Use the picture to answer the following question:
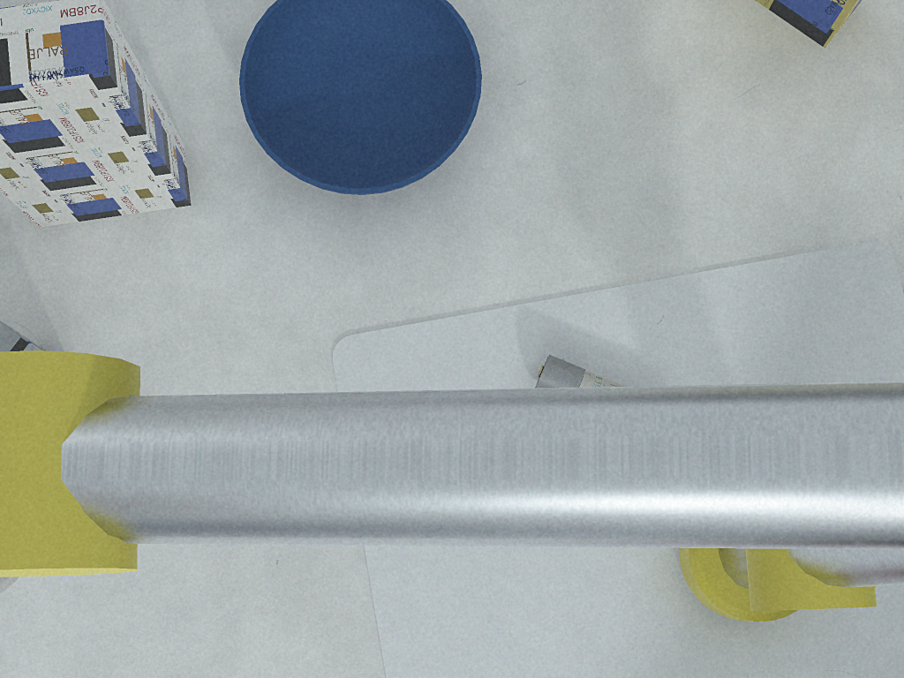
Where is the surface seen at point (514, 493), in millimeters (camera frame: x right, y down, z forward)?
(16, 39, 312)

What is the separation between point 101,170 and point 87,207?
0.178 feet

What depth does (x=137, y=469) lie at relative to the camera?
1.092ft

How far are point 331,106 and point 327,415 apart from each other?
43.4 cm

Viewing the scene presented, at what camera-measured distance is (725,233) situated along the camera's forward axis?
2.362ft

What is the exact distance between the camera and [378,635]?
0.67 m

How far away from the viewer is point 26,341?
0.63 meters

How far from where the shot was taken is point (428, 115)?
729 millimetres

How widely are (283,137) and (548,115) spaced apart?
155mm

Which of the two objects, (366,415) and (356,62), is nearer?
(366,415)

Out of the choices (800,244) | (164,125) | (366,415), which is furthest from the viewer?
(800,244)

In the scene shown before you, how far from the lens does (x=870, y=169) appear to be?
28.69 inches

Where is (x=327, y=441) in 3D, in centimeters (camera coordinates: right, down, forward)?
(-3.2, 2.7, 32.3)

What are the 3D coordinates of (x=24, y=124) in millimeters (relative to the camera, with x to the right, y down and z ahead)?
(-199, -100, 580)

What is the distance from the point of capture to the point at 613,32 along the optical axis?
2.449 feet

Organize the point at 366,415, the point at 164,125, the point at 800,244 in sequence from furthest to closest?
the point at 800,244
the point at 164,125
the point at 366,415

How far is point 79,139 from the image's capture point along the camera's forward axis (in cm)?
60.6

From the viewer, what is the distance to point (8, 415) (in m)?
0.34

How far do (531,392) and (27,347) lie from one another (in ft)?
1.27

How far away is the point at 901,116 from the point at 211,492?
0.55m

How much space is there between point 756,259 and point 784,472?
17.20 inches

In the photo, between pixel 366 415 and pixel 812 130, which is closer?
pixel 366 415

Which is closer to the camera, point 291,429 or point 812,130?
point 291,429
